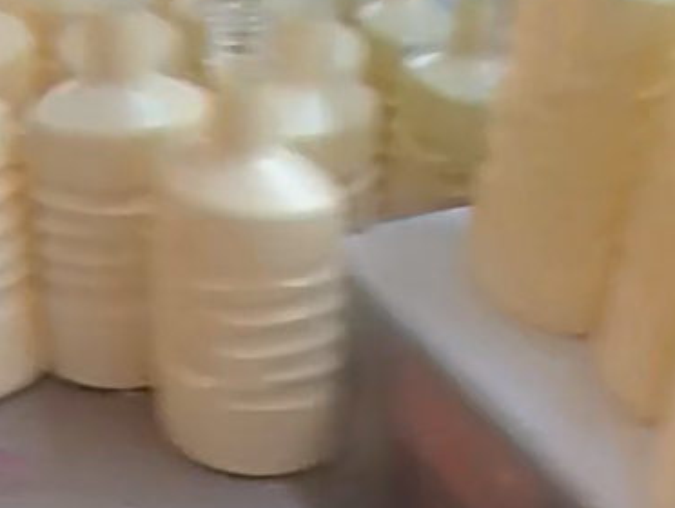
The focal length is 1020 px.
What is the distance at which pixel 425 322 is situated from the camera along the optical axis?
547mm

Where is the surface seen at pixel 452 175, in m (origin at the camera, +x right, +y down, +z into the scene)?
(0.075, -0.051, 0.658)

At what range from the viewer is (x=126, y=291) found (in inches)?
23.64

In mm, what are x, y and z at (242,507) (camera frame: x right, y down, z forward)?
(-54, 143, 573)

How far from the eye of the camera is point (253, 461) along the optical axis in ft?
1.892

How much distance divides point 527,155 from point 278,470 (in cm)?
22.8

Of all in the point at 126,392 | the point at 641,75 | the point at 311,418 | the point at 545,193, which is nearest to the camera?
the point at 641,75

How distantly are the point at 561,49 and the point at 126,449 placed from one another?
0.340 m

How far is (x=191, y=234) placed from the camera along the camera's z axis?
1.655 ft

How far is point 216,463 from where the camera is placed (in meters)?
0.582

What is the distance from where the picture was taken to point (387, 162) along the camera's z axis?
71.0 cm

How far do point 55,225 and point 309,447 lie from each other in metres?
0.185

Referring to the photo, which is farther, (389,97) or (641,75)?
(389,97)

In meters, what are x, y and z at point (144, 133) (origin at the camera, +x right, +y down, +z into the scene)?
(-0.099, -0.061, 0.549)

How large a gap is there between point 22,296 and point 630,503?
36.5 cm

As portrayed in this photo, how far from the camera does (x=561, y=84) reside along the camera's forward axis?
472mm

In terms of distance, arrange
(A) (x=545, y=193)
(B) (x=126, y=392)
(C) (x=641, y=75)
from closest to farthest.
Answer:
1. (C) (x=641, y=75)
2. (A) (x=545, y=193)
3. (B) (x=126, y=392)

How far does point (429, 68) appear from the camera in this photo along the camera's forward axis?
65.4cm

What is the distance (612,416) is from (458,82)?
10.27 inches

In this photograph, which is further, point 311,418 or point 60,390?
point 60,390

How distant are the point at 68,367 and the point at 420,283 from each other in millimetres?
227

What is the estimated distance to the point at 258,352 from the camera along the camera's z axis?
1.760ft

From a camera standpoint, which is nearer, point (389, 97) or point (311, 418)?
point (311, 418)
